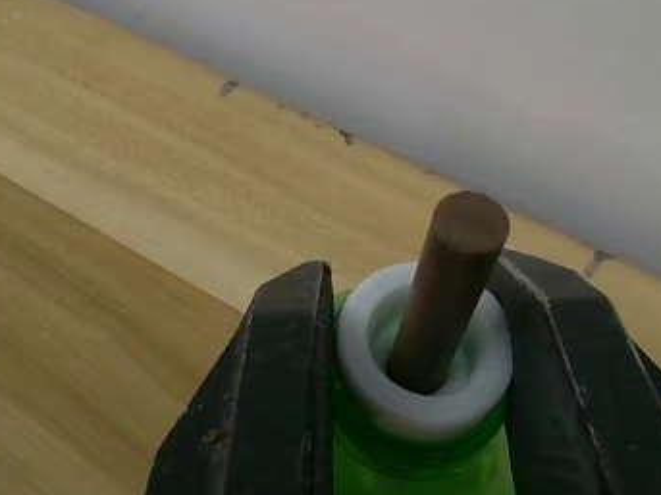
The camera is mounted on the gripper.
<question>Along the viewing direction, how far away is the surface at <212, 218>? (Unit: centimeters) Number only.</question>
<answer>17.5</answer>
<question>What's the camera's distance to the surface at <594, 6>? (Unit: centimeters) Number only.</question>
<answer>17.5</answer>
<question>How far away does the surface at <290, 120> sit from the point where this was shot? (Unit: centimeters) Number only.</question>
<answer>19.4</answer>
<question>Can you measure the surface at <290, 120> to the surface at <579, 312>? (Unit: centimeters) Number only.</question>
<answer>12.8</answer>
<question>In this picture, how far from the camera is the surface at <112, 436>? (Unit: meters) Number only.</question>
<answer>0.145</answer>
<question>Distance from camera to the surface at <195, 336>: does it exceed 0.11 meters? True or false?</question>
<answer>true</answer>
